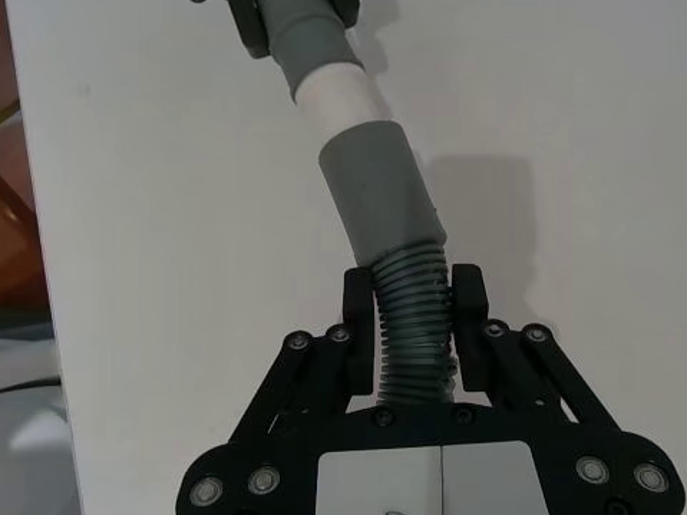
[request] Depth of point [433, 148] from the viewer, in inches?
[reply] About 11.4 inches.
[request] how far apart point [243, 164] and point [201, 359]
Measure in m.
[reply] About 0.091 metres, straight-line.
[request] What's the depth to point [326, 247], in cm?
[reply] It's about 24.5 centimetres away.
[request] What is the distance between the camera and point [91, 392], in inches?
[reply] Roughly 8.8 inches from the viewpoint.
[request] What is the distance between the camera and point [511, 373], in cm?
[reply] About 14.0 centimetres.
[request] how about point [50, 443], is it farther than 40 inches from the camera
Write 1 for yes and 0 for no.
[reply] 0
